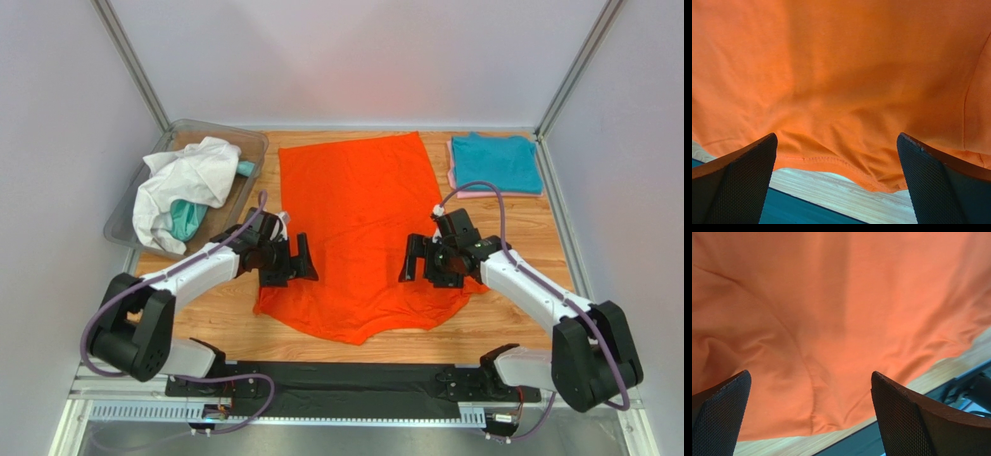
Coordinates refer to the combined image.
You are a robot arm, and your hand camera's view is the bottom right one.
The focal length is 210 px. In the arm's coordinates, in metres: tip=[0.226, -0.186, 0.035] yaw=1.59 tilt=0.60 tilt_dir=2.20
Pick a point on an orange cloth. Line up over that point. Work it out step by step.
Orange cloth: at (820, 318)
Going straight down, the gripper lands at: (789, 352)
Error right in the picture: about 0.028 m
Error up in the picture: about 0.024 m
Picture right, in the arm's axes = (cos(yaw), sin(yaw)) = (cos(1.59), sin(1.59)) = (-0.019, 1.000)
Picture up, in the arm's axes = (-sin(yaw), cos(yaw)) = (-1.000, -0.019)
Move = error right * picture right + error up * picture up = 0.028 * (-0.019, 1.000) + 0.024 * (-1.000, -0.019) = (-0.025, 0.028) m
New position = tip + move = (0.226, -0.186) + (-0.025, 0.028) = (0.201, -0.158) m
Distance to move = sqrt((-0.025)^2 + 0.028^2) = 0.038 m
Lined up to begin with (within 0.02 m)? 0.038 >= 0.02, so no
